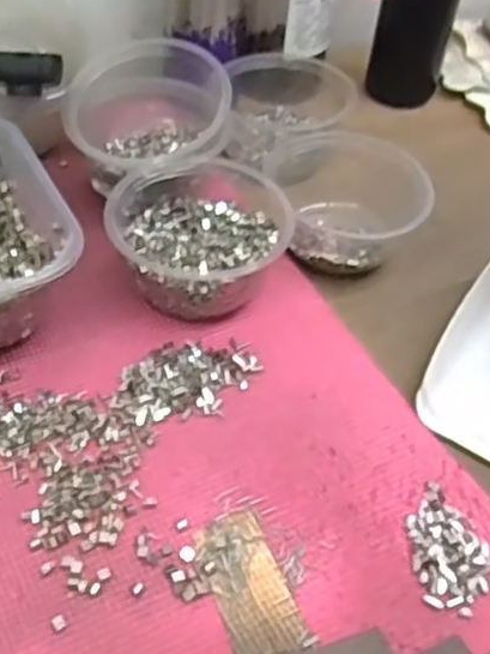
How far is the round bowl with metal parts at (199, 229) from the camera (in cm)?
54.5
